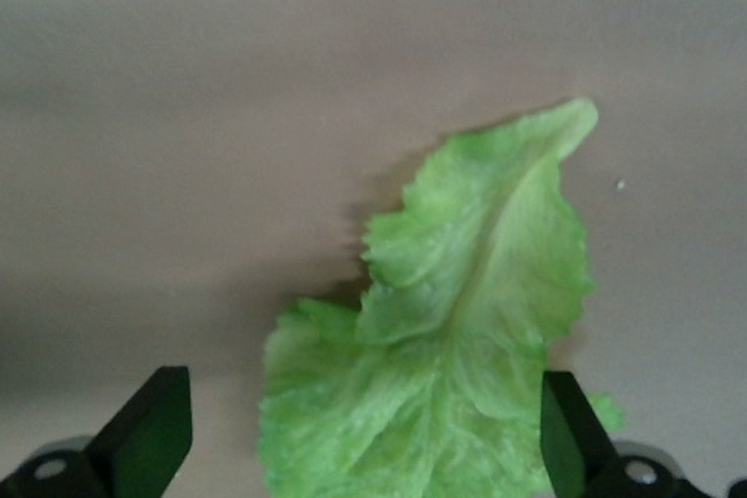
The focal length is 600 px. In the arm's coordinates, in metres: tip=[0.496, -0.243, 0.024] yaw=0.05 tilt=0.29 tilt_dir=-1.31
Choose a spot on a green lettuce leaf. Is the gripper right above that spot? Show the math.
Green lettuce leaf: at (401, 404)
Where the gripper would land: (370, 347)
Gap right in the picture ≈ 0.009 m
Gap up in the picture ≈ -0.023 m
Picture right, in the arm's axes = (cos(yaw), sin(yaw)) = (cos(0.05), sin(0.05)) = (0.999, 0.050)
Picture up, in the arm's axes = (-sin(yaw), cos(yaw)) = (-0.050, 0.999)
Move = gap right × picture right + gap up × picture up = 0.009 × (0.999, 0.050) + (-0.023) × (-0.050, 0.999) = (0.010, -0.023) m
New position = tip + move = (0.496, -0.243) + (0.010, -0.023) = (0.506, -0.266) m
Distance to move = √(0.010² + (-0.023)²) = 0.025 m
Lined up (within 0.02 m)? 0.025 ≥ 0.02, so no
